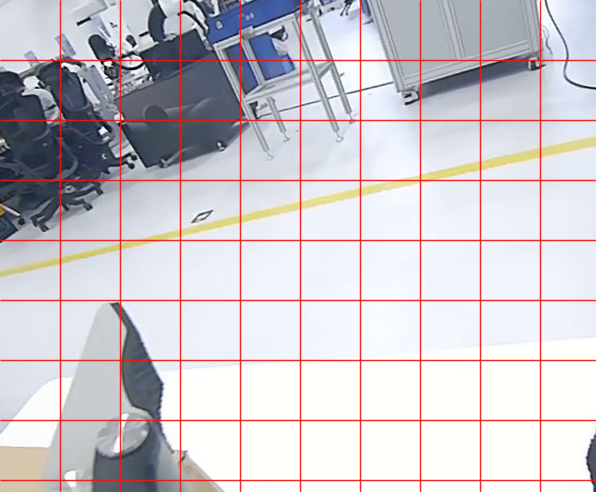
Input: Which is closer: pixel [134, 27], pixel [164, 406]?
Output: pixel [164, 406]
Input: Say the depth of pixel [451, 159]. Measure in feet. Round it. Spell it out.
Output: eight feet
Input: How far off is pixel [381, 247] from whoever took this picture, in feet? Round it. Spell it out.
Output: six feet
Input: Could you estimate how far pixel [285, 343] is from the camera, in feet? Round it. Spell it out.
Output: six feet
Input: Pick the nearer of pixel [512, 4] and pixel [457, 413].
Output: pixel [457, 413]
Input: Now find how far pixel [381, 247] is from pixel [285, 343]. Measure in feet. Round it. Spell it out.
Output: two feet
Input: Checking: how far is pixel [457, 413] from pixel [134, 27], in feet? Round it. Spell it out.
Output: sixteen feet
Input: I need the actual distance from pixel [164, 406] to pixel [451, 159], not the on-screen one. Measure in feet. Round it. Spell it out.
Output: seven feet
